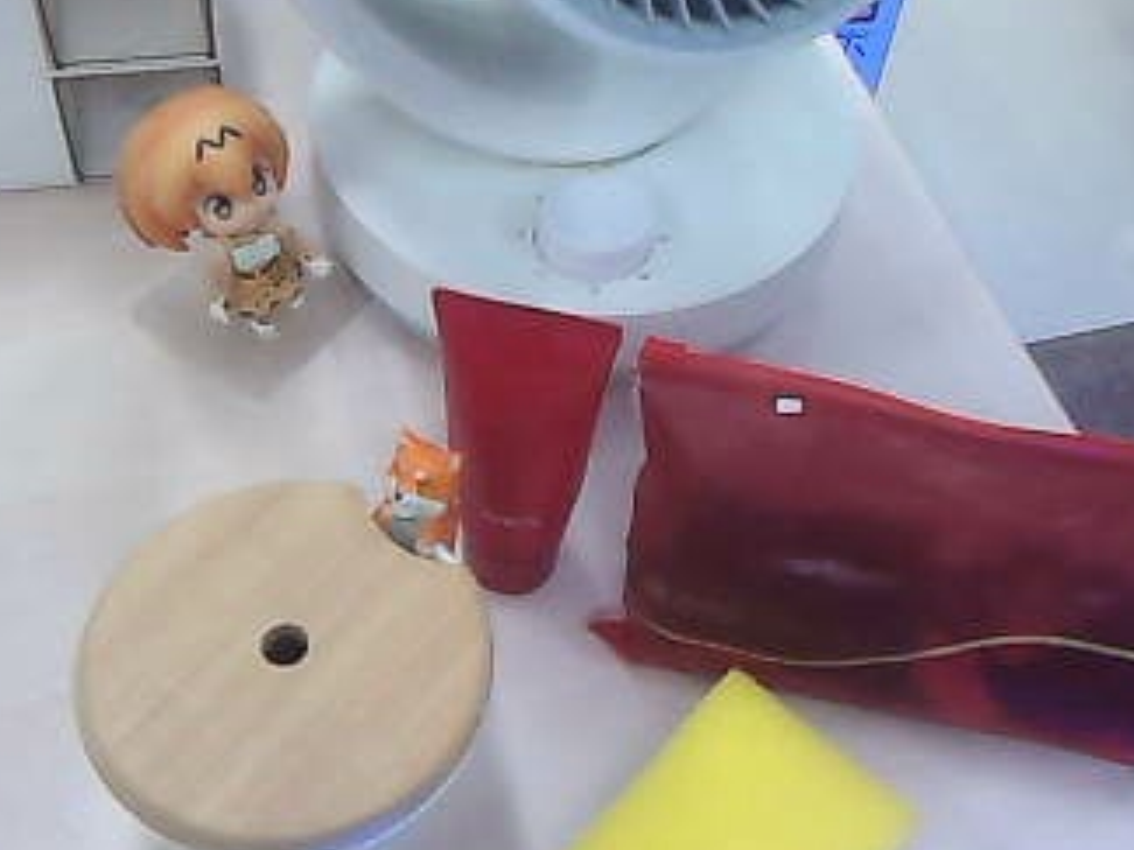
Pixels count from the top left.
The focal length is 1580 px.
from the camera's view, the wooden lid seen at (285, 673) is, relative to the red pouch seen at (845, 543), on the left.
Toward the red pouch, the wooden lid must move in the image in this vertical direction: up.
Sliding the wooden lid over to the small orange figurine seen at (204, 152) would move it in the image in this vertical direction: up.
